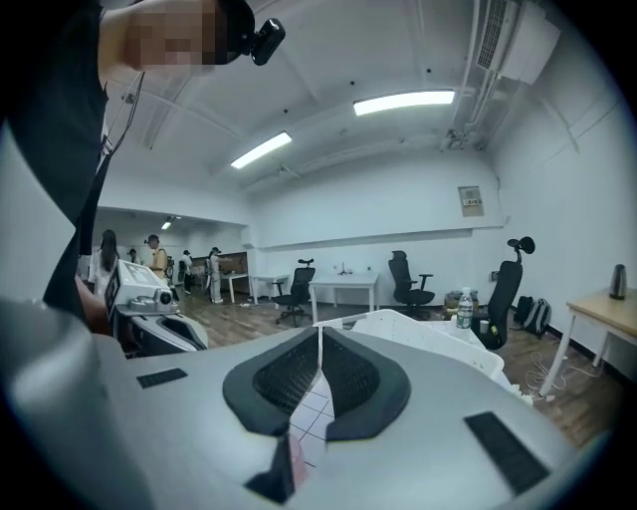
Pixel x=339, y=230 appears at a camera distance of 3.0 meters.
Seen from the camera, pixel x=383, y=131 lies at a depth of 2.1 meters.
The estimated depth of pixel x=319, y=305 from the camera is 3.3 meters.
